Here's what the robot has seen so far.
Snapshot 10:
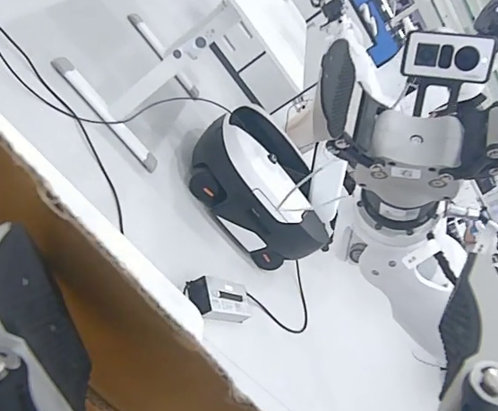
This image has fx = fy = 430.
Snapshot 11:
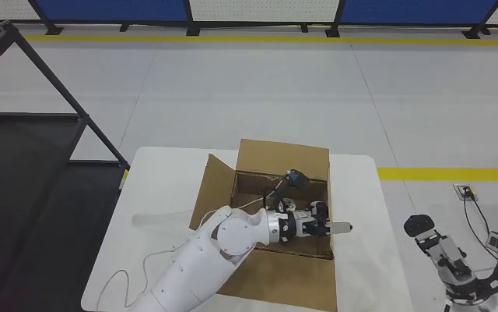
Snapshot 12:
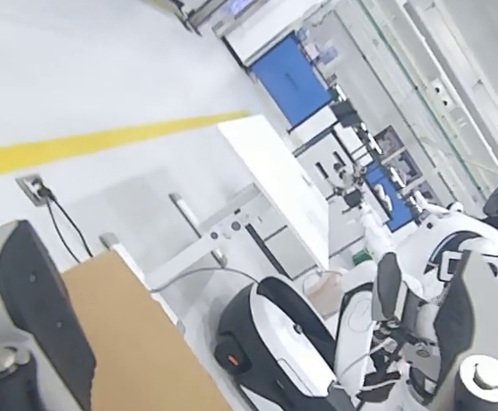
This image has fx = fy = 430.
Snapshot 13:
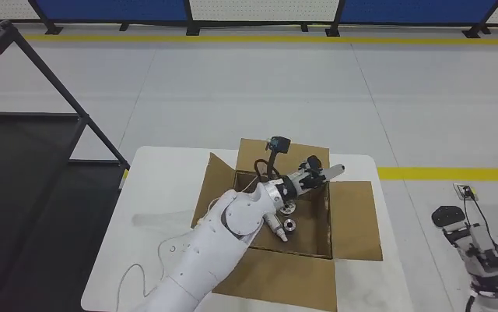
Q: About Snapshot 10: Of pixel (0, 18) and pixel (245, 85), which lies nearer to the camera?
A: Pixel (0, 18).
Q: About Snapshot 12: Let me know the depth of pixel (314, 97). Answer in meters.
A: 6.38 meters.
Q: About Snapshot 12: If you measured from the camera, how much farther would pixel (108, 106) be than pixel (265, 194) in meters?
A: 1.02 meters.
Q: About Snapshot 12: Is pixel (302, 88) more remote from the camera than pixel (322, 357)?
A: Yes.
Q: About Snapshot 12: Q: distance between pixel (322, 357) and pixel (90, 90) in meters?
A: 1.82 meters.
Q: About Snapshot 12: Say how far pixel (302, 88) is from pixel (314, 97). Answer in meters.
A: 0.22 meters.
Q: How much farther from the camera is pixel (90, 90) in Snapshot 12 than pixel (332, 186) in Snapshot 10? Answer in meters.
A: 0.46 meters.
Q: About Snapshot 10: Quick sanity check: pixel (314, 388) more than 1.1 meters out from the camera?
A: Yes.
